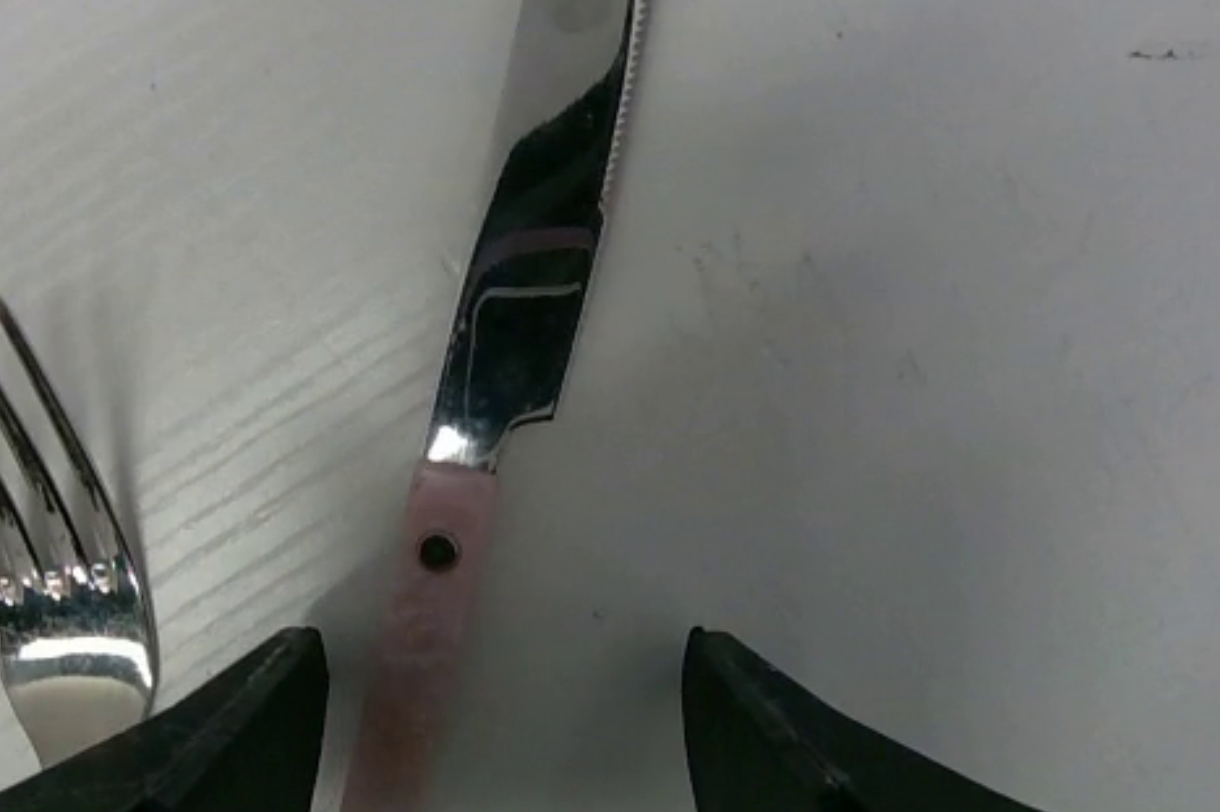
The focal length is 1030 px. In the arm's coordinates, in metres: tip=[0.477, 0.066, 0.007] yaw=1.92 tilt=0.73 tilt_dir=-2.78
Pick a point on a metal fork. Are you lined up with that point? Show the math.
Metal fork: at (66, 596)
Going straight down, the gripper lands at: (500, 648)
Offset right in the image ≈ -0.063 m
Offset up in the image ≈ 0.008 m
Image right, in the arm's axes = (cos(yaw), sin(yaw)) = (cos(1.92), sin(1.92)) = (-0.342, 0.940)
Image up, in the arm's axes = (-sin(yaw), cos(yaw)) = (-0.940, -0.342)
Move = offset right × image right + offset up × image up = -0.063 × (-0.342, 0.940) + 0.008 × (-0.940, -0.342) = (0.014, -0.062) m
Goal = tip + move = (0.477, 0.066) + (0.014, -0.062) = (0.491, 0.004) m
Distance to move = √(0.014² + (-0.062)²) = 0.064 m
Lined up (within 0.02 m)? 0.064 ≥ 0.02, so no
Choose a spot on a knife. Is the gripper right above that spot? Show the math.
Knife: at (557, 131)
Going straight down, the gripper lands at: (500, 648)
Offset right in the image ≈ 0.008 m
Offset up in the image ≈ 0.073 m
Image right, in the arm's axes = (cos(yaw), sin(yaw)) = (cos(1.92), sin(1.92)) = (-0.342, 0.940)
Image up, in the arm's axes = (-sin(yaw), cos(yaw)) = (-0.940, -0.342)
Move = offset right × image right + offset up × image up = 0.008 × (-0.342, 0.940) + 0.073 × (-0.940, -0.342) = (-0.071, -0.017) m
Goal = tip + move = (0.477, 0.066) + (-0.071, -0.017) = (0.406, 0.049) m
Distance to move = √((-0.071)² + (-0.017)²) = 0.073 m
Lined up (within 0.02 m)? 0.073 ≥ 0.02, so no
